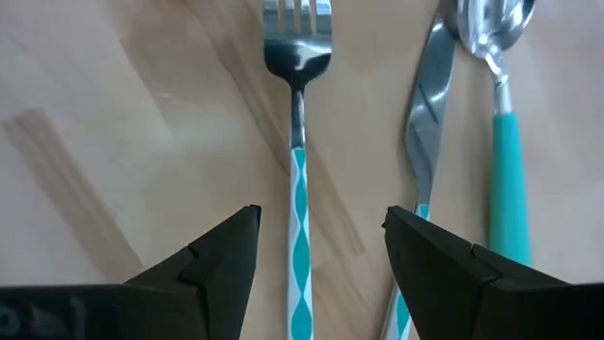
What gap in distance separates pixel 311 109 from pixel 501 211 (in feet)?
0.367

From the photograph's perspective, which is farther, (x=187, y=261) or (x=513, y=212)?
(x=513, y=212)

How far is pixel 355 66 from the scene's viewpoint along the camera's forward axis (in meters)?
0.152

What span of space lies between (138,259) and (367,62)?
14.9 cm

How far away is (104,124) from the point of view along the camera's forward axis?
0.469 feet

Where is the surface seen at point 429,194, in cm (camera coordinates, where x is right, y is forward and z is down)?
(6.7, 16.6, 1.3)

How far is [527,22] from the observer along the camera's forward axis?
0.517 ft

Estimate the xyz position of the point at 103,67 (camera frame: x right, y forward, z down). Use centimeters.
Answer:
(-9.0, 13.9, -4.6)

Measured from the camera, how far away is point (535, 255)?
18.0 centimetres

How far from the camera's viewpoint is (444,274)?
7.2 centimetres

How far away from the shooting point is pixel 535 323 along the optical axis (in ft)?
0.160

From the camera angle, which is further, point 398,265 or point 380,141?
point 380,141

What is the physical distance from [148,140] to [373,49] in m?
0.117

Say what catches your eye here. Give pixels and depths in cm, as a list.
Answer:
- fork (299, 113): 14.4 cm
- knife (424, 142): 16.1 cm
- spoon (499, 103): 16.2 cm

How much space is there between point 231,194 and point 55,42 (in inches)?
4.02

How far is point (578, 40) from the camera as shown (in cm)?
16.4

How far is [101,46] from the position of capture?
5.43 inches

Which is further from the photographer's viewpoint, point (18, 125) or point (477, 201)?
point (477, 201)
